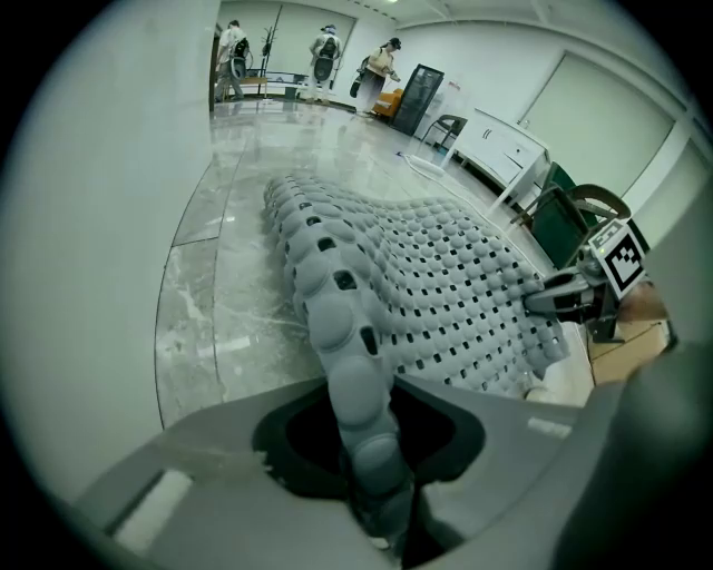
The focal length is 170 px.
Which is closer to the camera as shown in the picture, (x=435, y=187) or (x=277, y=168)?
(x=277, y=168)

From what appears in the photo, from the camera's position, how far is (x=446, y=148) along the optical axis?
5.814ft

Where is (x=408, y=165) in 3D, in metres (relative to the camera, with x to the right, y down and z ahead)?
(0.205, -0.520, 0.598)

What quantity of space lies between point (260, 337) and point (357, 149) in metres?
0.681

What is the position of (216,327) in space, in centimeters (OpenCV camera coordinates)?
(-12.6, 3.5, 11.9)

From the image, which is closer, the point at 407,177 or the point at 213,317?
the point at 213,317

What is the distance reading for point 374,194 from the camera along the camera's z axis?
1.086ft

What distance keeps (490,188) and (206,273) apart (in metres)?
2.686

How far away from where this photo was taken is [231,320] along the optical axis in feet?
0.418

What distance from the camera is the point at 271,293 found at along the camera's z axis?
15.3cm

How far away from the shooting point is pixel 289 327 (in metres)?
0.142

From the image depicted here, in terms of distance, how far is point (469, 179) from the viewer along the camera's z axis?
114.6 centimetres

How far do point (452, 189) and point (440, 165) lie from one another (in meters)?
0.584

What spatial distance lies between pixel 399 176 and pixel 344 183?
245 mm

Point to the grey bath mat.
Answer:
(446, 291)

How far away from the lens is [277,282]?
0.528ft

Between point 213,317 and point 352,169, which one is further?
point 352,169

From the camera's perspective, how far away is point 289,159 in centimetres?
32.4
